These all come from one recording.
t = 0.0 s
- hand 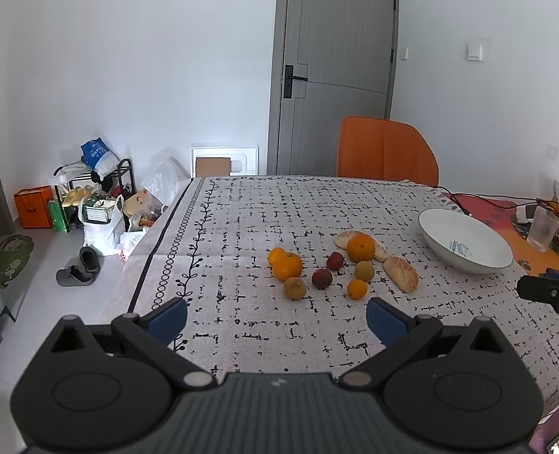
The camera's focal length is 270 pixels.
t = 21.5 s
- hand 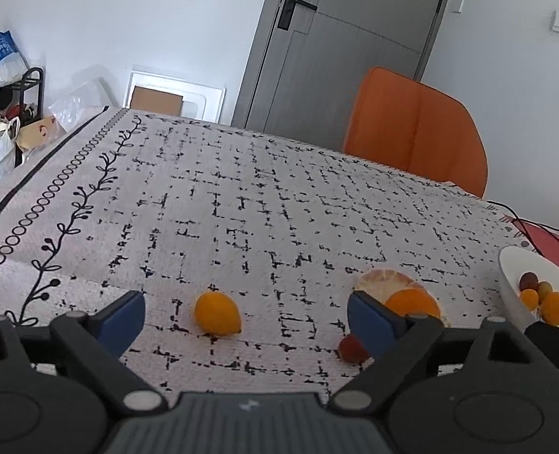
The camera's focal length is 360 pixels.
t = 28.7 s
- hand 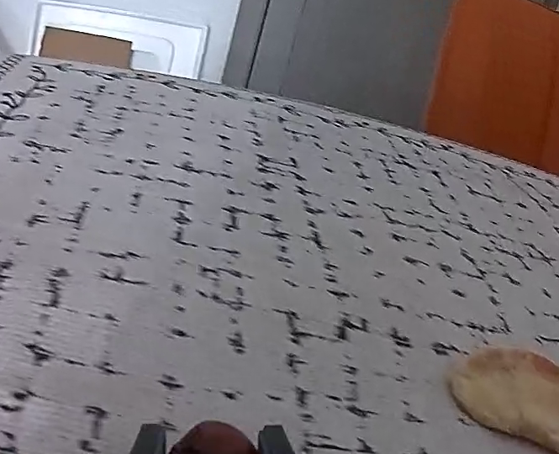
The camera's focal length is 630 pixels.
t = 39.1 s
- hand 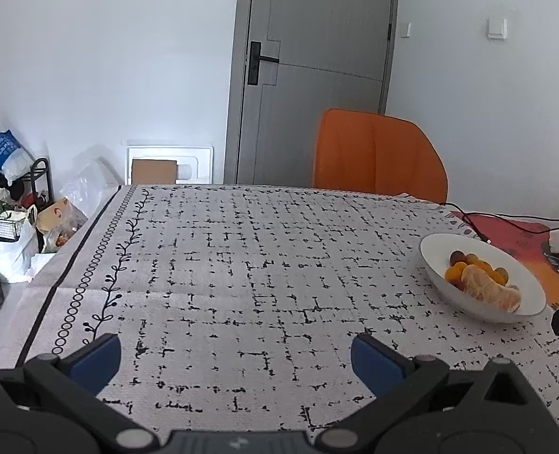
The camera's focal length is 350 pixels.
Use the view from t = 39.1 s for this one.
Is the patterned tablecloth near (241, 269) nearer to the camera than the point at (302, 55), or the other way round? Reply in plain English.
the patterned tablecloth near (241, 269)
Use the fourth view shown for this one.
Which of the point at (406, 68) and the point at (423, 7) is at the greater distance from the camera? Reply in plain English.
The farther one is the point at (406, 68).
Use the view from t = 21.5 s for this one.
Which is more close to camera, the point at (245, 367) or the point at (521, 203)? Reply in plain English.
The closer one is the point at (245, 367).
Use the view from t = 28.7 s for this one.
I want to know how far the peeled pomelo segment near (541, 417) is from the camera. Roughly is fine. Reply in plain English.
That's 218 millimeters.
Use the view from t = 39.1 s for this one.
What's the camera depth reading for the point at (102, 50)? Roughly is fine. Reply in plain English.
About 1464 millimeters.
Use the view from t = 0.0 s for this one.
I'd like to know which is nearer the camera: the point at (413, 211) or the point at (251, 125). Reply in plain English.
That's the point at (413, 211).
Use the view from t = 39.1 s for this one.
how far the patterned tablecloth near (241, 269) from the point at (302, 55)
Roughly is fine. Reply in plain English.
approx 1614 millimeters
